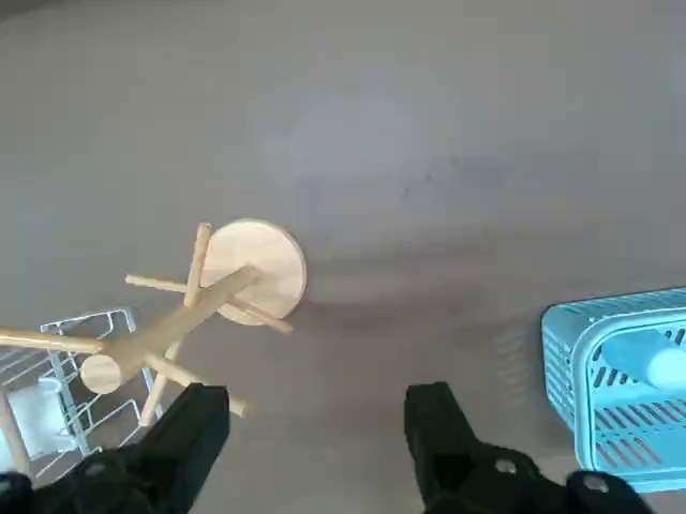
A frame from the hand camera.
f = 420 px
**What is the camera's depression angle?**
About 81°

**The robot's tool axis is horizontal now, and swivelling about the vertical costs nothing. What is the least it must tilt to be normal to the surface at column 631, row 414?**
About 7°

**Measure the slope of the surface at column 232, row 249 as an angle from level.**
About 0°

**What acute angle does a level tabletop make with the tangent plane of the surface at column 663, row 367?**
About 12°

